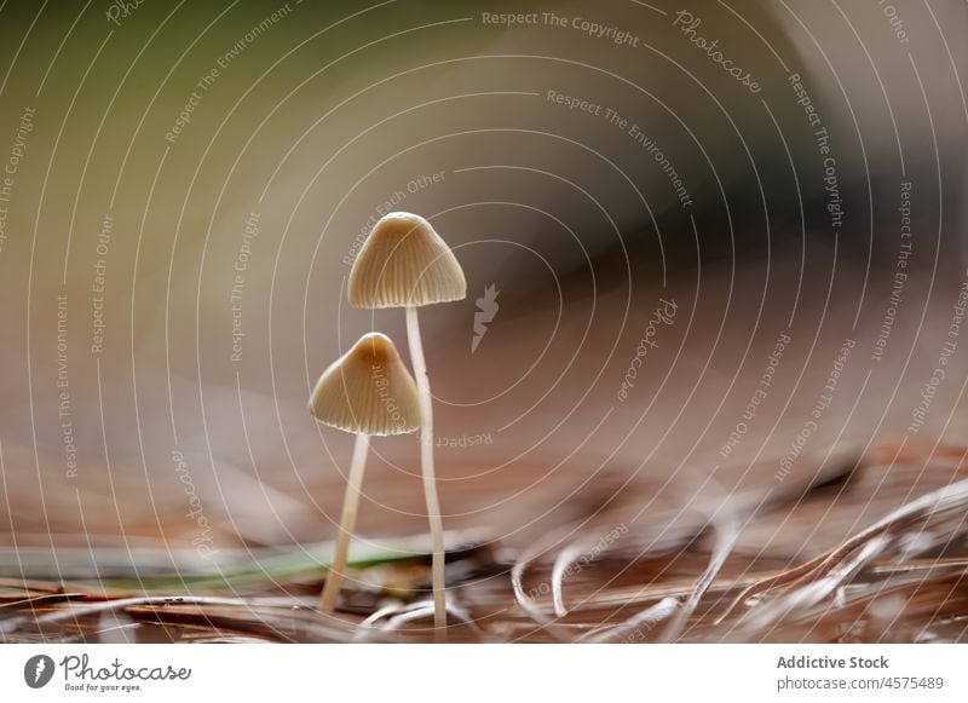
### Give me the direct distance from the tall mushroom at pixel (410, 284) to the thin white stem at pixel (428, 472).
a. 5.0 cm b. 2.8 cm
b

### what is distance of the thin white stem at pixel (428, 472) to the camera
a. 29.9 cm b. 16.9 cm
b

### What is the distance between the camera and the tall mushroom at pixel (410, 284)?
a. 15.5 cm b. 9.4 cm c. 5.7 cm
a

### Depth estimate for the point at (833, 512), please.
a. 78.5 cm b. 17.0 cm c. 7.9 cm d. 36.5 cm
b

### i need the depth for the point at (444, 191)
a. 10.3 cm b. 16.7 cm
b

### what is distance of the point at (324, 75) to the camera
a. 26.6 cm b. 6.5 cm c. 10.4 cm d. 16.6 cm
d

